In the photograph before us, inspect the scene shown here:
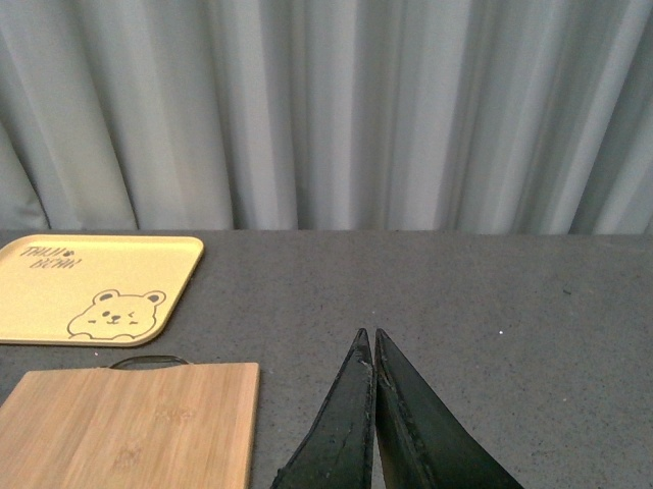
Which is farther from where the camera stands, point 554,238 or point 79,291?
point 554,238

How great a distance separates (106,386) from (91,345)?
8.7 cm

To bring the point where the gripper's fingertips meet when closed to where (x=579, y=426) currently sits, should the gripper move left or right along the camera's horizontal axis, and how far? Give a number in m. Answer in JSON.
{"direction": "right", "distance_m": 0.228}

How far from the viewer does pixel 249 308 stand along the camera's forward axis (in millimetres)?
524

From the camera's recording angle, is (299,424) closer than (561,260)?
Yes

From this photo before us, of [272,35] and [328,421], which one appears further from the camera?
[272,35]

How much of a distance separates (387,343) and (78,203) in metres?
0.71

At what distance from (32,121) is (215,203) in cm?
28.4

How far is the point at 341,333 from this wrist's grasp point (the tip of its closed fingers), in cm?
38.9

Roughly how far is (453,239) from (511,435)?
14.06 inches

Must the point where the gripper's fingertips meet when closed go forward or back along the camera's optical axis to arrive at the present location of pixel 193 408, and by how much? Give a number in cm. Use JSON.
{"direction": "forward", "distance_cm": 27.8}

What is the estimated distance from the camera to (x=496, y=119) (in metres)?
0.62

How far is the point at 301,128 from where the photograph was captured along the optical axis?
0.64m

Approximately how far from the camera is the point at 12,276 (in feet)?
1.91

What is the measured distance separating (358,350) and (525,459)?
1.143 feet

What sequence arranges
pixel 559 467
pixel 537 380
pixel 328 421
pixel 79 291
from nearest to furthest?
pixel 328 421 → pixel 559 467 → pixel 537 380 → pixel 79 291

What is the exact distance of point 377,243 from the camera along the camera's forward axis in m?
0.66

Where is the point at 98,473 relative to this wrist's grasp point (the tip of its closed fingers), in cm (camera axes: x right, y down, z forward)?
(-19.5, 16.1, 22.9)

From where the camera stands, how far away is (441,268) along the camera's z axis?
59.7 cm

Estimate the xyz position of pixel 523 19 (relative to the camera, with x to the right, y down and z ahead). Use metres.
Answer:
(0.263, -0.307, 0.537)

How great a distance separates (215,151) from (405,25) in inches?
12.97

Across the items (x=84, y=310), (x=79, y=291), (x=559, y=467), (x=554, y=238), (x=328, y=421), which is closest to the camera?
(x=328, y=421)

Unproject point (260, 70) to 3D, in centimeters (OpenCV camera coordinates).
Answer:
(-9.1, -24.6, 55.7)

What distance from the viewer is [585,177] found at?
0.64 meters

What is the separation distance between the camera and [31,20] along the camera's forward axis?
500mm

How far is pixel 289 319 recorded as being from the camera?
504 mm

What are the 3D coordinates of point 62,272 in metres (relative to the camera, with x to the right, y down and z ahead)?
(-0.387, 0.034, 0.590)
